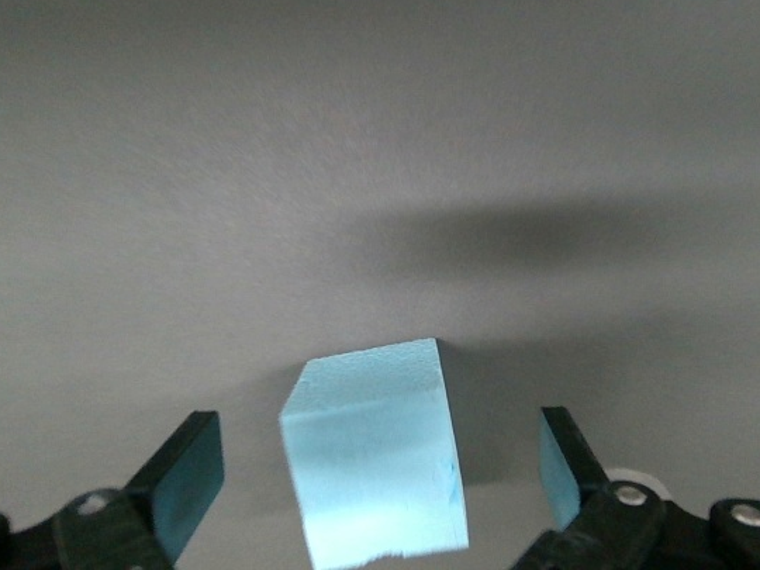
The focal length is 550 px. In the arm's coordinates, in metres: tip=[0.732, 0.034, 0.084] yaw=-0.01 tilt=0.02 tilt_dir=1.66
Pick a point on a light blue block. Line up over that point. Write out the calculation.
Light blue block: pixel (366, 428)
Spot straight below the gripper: (387, 408)
Offset right in the picture ≈ -0.008 m
Offset up in the picture ≈ -0.008 m
Picture right, in the arm's axes = (cos(yaw), sin(yaw)) = (cos(-0.01), sin(-0.01)) = (1.000, -0.010)
Picture up, in the arm's axes = (-sin(yaw), cos(yaw)) = (0.010, 1.000)
Move = offset right · picture right + offset up · picture up = -0.008 · (1.000, -0.010) + (-0.008) · (0.010, 1.000) = (-0.008, -0.008) m
Target = tip + move = (0.732, 0.034) + (-0.008, -0.008) = (0.724, 0.026) m
Length of the move = √((-0.008)² + (-0.008)²) = 0.011 m
Already lined up (within 0.02 m)? 0.011 < 0.02, so yes
